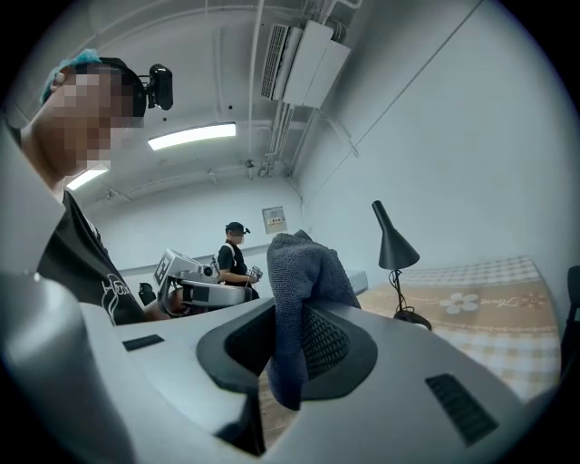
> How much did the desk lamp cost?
Can't tell from the photo
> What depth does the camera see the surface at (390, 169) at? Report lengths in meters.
1.054 m
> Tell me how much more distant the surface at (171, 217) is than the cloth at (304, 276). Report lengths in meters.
2.334 m
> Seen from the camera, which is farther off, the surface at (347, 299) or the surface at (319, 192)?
the surface at (319, 192)
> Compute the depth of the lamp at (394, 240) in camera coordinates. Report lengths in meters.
0.388 m
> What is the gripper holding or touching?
A dark blue-grey cloth
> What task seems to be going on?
Picking up or handling a fabric item with a gripper
